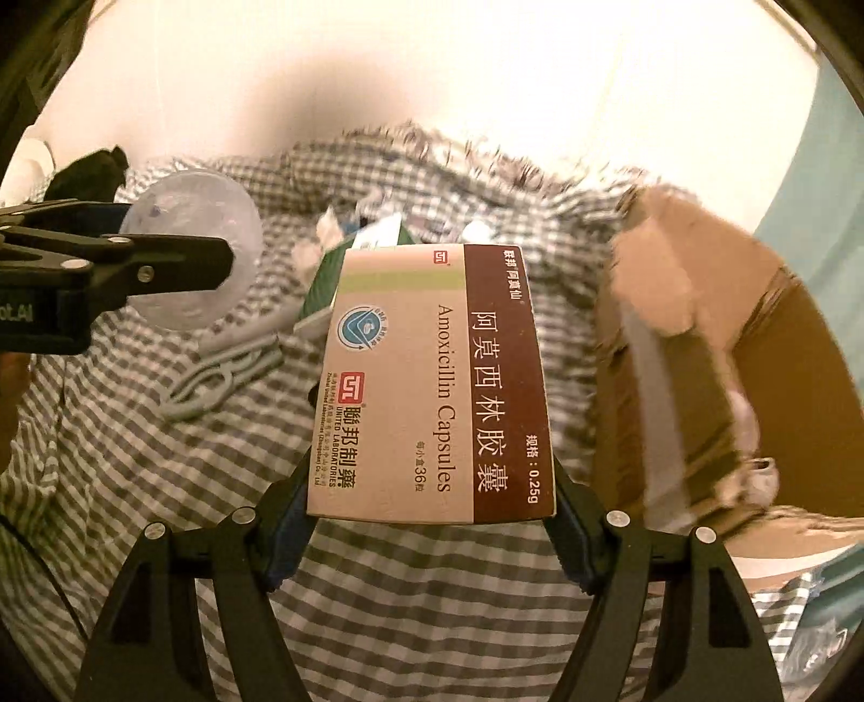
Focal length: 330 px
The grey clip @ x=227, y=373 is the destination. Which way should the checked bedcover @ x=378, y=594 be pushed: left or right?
Left

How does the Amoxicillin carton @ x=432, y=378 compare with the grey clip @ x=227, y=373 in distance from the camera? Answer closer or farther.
Closer

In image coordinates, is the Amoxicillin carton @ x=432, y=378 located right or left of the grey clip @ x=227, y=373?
Right

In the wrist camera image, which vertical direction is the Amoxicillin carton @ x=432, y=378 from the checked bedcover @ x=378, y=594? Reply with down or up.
Up

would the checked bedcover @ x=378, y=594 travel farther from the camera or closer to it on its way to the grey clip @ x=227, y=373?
Farther

